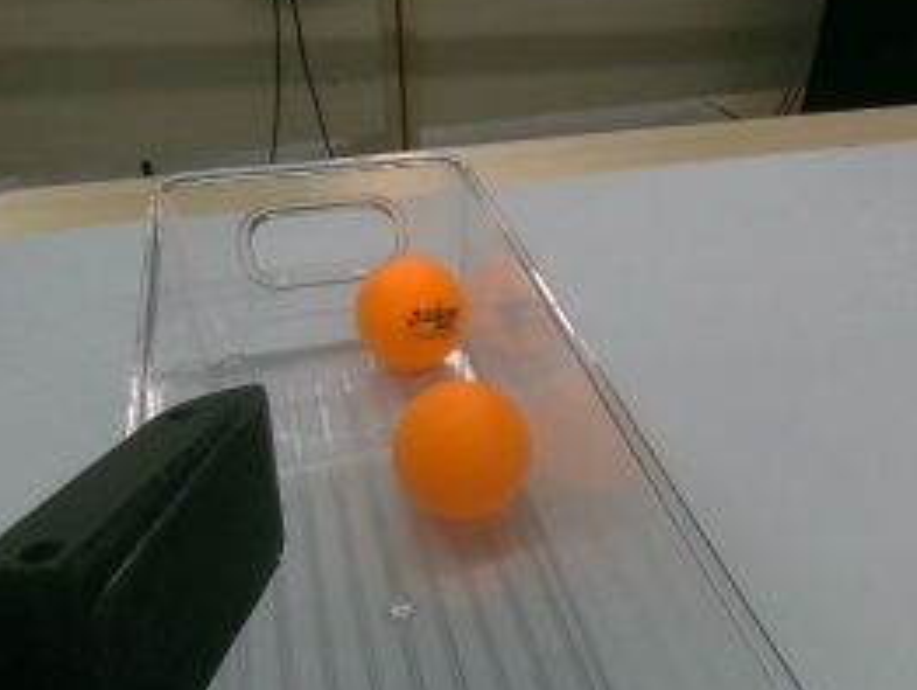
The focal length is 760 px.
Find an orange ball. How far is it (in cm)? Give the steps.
Pixel: (463, 443)
Edges: (393, 448), (530, 448)
Size in pixels = 530 − 393 = 137 px
True size ≈ 3.8 cm
Depth = focal length × true size / size in pixels = 760 × 3.8 / 137 = 21.1 cm
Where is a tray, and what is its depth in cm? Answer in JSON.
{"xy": [530, 646], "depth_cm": 20.3}
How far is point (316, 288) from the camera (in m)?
0.281
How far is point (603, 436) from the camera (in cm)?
26.4
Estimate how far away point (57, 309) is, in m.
0.304
